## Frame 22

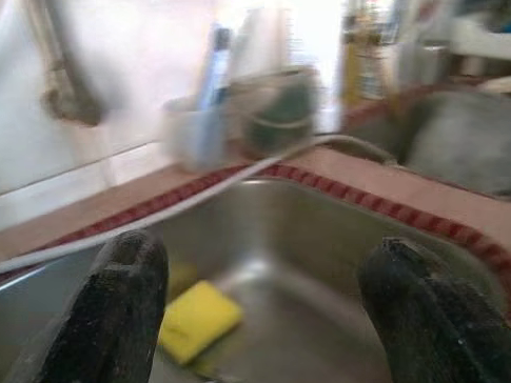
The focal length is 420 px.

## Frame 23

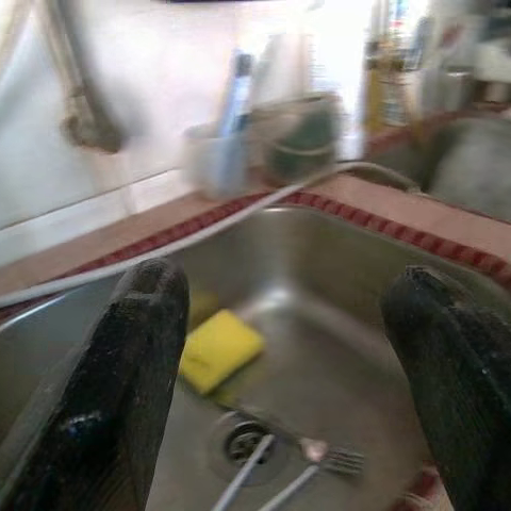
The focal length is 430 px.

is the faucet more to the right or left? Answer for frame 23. left
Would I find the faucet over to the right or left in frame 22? left
